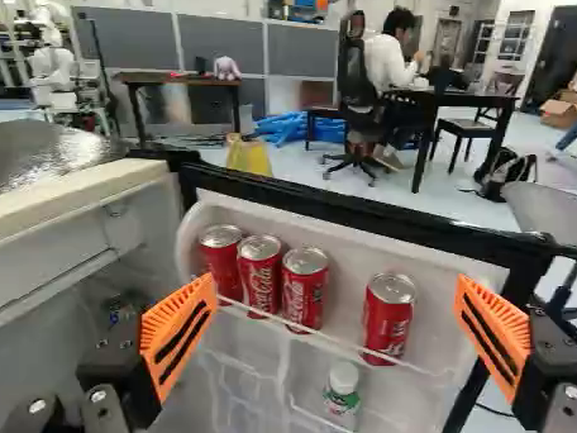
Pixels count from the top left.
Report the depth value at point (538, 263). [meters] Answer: 0.264 meters.
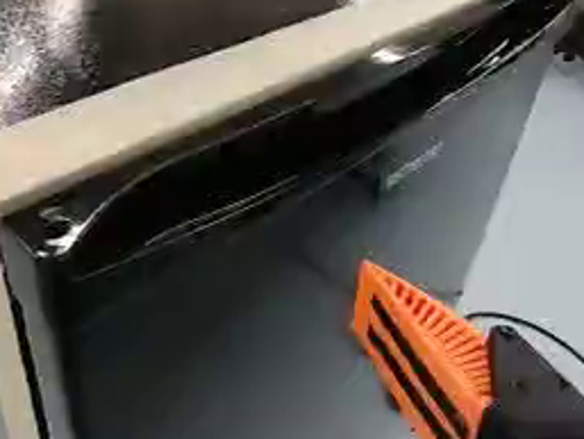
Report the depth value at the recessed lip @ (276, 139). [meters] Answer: 0.247 meters.
